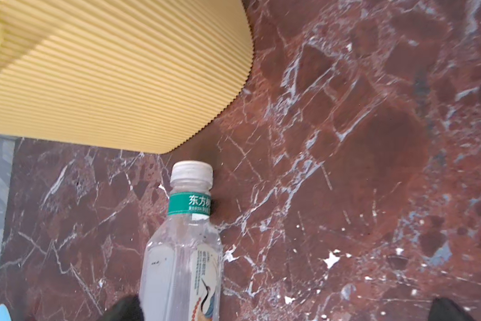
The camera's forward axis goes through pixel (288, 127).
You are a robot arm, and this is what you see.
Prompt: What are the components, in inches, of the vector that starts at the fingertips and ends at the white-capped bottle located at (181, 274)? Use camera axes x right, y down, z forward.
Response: (-3.2, 2.2, 6.2)

